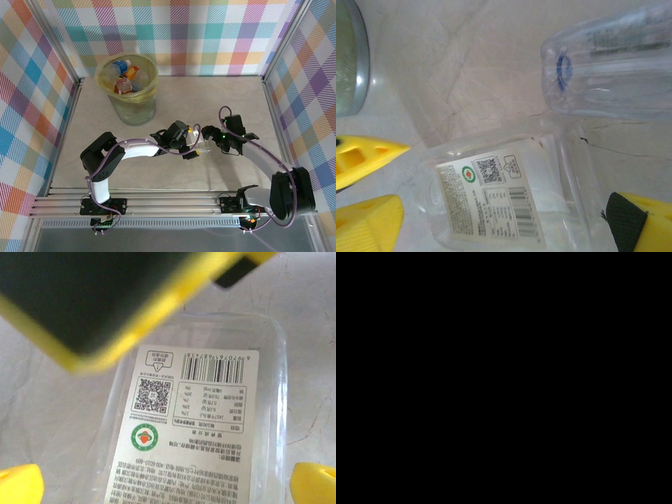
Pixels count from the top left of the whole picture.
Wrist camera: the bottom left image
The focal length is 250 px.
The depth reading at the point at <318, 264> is 192 mm.
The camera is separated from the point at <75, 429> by 180 mm.
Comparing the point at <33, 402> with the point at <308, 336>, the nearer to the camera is the point at <308, 336>.
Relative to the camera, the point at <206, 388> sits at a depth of 172 mm.
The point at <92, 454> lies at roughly 170 mm from the camera.
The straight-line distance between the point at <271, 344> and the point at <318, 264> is 79 mm.
